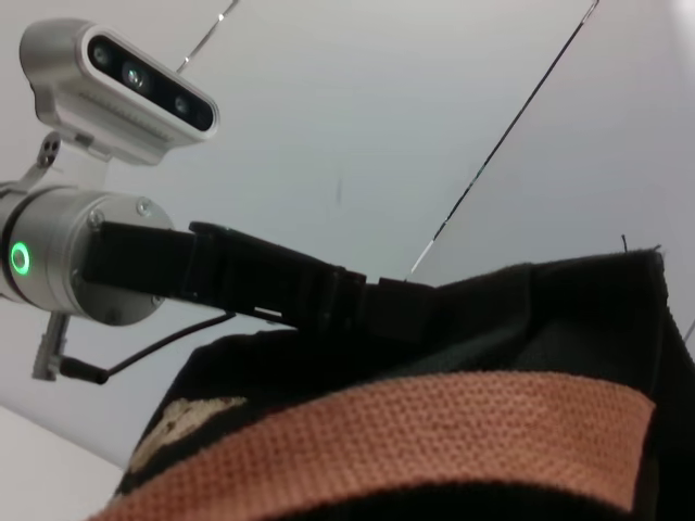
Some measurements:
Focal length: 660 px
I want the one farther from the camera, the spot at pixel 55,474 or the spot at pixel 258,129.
The spot at pixel 258,129.
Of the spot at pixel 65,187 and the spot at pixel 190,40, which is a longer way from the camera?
The spot at pixel 190,40.
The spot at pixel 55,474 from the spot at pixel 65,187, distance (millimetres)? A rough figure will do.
530mm.
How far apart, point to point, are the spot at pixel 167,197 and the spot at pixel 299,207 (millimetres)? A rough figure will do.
162mm.
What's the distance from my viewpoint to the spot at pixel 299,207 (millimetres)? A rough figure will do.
833mm.
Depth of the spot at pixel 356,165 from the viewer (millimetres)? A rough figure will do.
857mm.
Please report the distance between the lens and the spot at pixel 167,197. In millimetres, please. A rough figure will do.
762mm.
